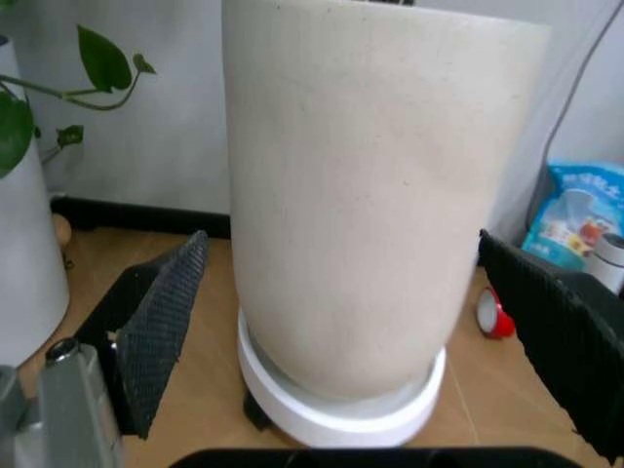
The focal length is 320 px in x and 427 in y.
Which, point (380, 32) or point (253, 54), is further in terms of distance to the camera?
point (253, 54)

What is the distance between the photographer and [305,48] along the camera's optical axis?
279 millimetres

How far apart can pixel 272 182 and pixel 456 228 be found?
0.672 feet

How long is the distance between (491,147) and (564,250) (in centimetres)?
62.6

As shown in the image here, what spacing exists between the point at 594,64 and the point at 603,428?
994 mm

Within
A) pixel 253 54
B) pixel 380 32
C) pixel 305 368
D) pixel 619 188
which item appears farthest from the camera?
pixel 619 188

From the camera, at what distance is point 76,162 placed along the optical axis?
34.85 inches

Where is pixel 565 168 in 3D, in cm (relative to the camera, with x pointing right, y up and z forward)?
(66.6, 13.1, 80.6)

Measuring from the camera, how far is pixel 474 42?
0.852 ft

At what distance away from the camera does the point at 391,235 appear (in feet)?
1.056

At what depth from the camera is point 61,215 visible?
36.45 inches

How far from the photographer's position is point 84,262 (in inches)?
32.04

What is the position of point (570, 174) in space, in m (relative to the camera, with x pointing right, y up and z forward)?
(0.674, 0.119, 0.797)

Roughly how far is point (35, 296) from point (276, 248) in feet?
1.775

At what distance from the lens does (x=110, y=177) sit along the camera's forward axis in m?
0.900

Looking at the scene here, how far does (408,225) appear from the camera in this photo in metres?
0.320

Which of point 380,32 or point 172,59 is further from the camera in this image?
point 172,59
